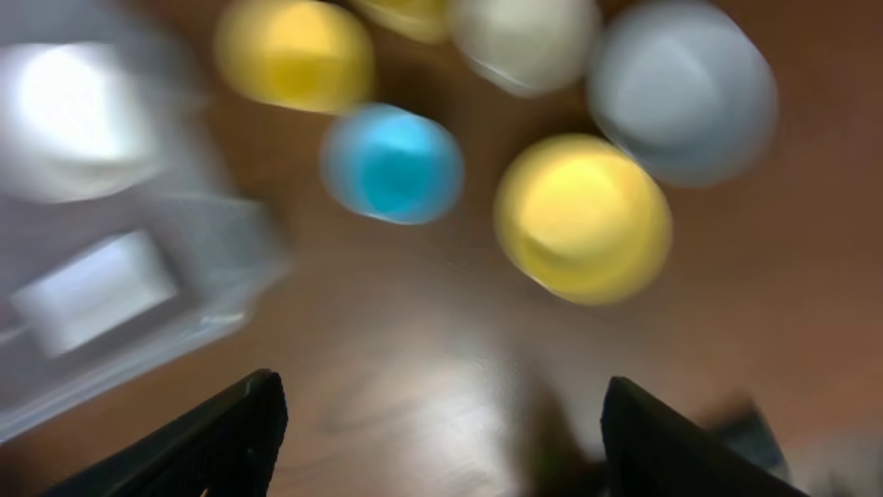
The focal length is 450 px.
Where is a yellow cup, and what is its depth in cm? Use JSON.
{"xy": [584, 220], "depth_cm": 38.8}
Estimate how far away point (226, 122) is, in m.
0.387
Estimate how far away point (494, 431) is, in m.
0.421
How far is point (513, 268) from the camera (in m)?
0.397
